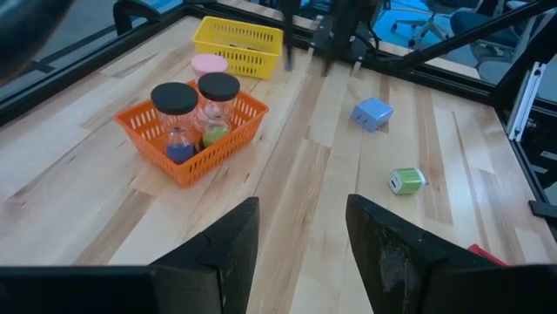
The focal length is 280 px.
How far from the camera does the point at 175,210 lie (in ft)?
1.016

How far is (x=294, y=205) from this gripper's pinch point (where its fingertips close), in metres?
0.235

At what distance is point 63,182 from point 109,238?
0.309 ft

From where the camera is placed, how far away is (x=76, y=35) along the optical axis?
6.781 ft

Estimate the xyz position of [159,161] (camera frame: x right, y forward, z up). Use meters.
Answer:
(-0.136, 0.316, -0.002)

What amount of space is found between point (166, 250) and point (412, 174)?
0.309m

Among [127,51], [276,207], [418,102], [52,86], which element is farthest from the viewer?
[418,102]

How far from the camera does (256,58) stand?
482 mm

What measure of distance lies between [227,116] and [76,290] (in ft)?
1.049

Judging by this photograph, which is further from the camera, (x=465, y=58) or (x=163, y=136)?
(x=465, y=58)

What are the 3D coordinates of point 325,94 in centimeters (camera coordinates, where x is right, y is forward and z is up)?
(8.3, 52.4, 12.1)

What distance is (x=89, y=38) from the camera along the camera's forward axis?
2.062 m

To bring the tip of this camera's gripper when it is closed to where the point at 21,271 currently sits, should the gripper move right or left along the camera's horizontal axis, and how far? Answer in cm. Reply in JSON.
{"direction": "left", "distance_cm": 4.2}

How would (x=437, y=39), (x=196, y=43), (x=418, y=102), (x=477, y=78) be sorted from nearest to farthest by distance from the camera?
(x=196, y=43) → (x=418, y=102) → (x=477, y=78) → (x=437, y=39)

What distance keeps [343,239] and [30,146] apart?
1.264 ft

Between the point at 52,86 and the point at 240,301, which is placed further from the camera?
the point at 52,86

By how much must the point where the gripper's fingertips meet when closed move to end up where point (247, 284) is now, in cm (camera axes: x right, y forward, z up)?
(-2.0, -2.6, -1.8)

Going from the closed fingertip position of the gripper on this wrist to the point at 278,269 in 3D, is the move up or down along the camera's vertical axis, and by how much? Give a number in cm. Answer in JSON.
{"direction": "down", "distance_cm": 9.2}

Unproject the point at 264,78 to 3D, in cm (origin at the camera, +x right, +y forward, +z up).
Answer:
(-3.0, 51.7, 15.0)

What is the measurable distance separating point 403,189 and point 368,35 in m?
0.424

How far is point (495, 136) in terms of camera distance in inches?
20.66

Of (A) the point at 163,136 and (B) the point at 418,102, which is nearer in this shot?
(A) the point at 163,136

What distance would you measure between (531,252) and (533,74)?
364 millimetres

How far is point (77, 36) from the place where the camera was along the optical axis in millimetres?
2062

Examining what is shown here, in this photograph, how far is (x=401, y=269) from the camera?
0.224 feet

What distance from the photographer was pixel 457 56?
7.564ft

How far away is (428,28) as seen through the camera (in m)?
3.047
